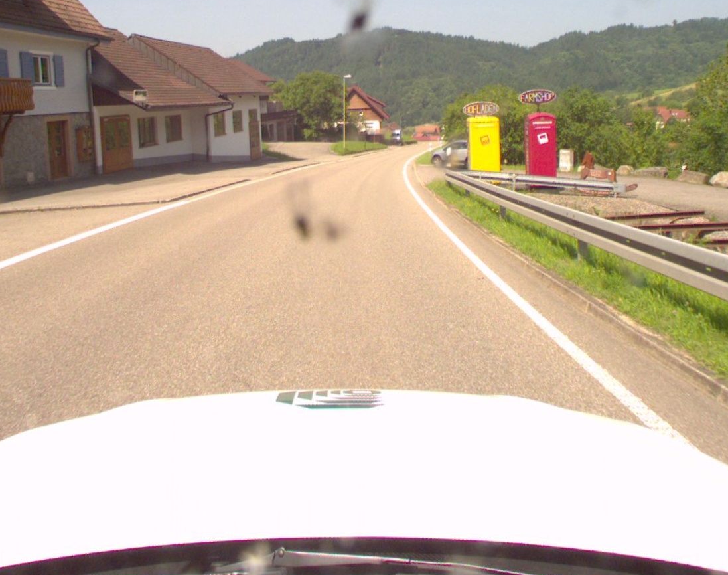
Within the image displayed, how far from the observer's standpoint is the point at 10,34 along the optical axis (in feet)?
68.4

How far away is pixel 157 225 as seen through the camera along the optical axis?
12273 mm

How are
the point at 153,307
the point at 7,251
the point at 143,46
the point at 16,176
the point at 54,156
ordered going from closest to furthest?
the point at 153,307
the point at 7,251
the point at 16,176
the point at 54,156
the point at 143,46

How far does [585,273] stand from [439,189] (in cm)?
1200

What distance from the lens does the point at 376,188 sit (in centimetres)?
2163

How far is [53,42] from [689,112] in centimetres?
3980

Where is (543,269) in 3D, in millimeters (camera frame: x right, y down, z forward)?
(2010, -239, 7647)

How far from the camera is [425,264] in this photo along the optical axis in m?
8.46

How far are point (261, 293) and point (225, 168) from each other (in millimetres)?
30055

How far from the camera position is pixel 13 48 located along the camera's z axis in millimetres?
21024

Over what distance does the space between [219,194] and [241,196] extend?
38.0 inches

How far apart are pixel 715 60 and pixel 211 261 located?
44.3 meters

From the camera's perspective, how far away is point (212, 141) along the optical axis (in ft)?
126

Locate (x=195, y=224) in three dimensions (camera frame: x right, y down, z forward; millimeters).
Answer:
(-3332, -1192, 12370)

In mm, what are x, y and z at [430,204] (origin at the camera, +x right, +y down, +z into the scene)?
(1598, -2078, 16296)

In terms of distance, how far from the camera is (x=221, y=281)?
24.3 feet

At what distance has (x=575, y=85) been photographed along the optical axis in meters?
40.8

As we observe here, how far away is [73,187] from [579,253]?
795 inches

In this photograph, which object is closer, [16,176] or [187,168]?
[16,176]

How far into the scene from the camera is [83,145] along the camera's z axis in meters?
25.7

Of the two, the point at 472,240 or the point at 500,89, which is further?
the point at 500,89

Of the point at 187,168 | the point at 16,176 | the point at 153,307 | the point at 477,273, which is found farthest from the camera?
the point at 187,168

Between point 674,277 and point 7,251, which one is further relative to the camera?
point 7,251
